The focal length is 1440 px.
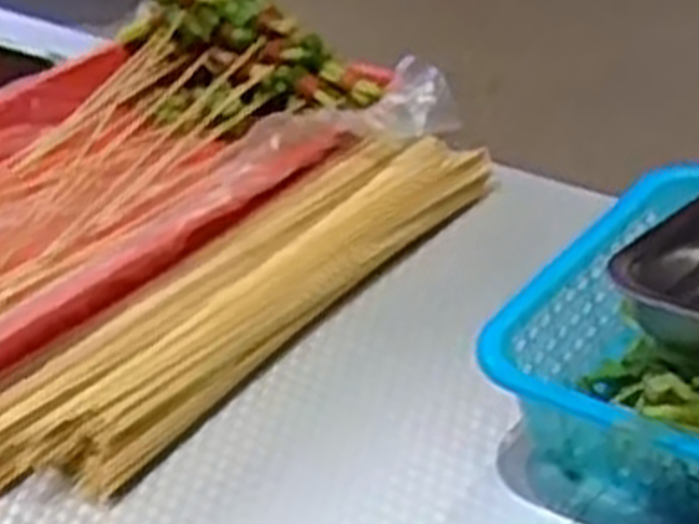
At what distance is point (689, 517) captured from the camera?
682 mm

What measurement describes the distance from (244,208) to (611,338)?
0.248m

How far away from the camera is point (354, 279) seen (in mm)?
902

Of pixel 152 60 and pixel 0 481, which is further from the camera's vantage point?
pixel 152 60

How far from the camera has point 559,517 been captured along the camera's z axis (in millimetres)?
706

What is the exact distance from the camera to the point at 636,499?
702mm

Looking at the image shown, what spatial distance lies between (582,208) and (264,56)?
0.821 ft

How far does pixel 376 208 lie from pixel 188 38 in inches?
9.02

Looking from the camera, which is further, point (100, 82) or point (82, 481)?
point (100, 82)

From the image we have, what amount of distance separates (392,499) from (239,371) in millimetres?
129

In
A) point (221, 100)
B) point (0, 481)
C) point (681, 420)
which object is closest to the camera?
point (681, 420)

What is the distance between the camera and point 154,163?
101.9cm

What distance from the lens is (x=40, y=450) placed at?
746 millimetres

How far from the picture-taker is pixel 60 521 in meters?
0.746

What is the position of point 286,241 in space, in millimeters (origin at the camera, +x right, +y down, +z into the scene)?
(-40, -13, 901)

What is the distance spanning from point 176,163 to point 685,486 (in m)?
0.474

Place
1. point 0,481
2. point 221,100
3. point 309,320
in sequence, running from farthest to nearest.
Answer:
point 221,100
point 309,320
point 0,481

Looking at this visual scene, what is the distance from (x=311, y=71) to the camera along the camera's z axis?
1.018 m

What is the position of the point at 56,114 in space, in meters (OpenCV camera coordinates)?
(-0.215, -0.108, 1.065)

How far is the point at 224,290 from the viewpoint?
33.71 inches

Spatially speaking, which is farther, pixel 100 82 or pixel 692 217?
pixel 100 82

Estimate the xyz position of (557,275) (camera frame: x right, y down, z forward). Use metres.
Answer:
(0.111, 0.007, 0.770)

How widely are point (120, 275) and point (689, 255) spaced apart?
0.324 meters
